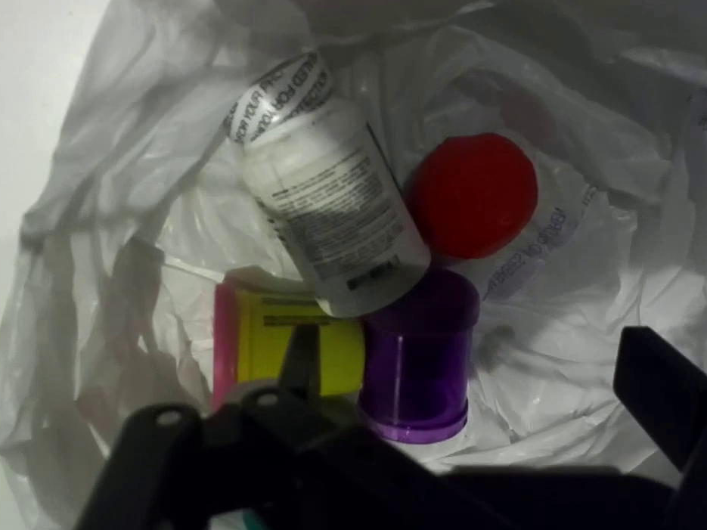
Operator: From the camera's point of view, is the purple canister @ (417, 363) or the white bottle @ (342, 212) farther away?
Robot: The purple canister.
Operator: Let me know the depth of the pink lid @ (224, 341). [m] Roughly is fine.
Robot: 0.19 meters.
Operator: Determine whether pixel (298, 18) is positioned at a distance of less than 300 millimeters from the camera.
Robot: Yes.
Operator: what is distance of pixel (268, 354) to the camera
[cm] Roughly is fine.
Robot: 19 centimeters.
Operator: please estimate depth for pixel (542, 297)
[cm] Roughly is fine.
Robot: 24 centimeters.
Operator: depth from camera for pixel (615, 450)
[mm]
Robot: 253 millimeters.
